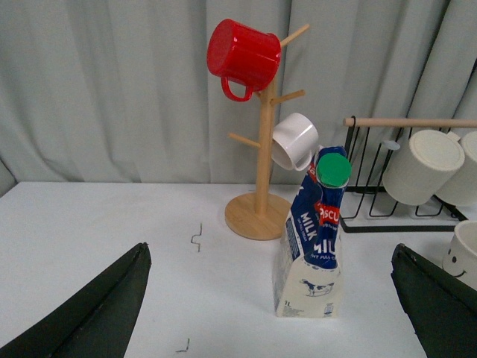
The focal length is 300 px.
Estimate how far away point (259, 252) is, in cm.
45.8
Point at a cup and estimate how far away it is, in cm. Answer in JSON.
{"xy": [244, 55], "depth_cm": 34.4}
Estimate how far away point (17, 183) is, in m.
0.62
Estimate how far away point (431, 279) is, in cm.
8.1
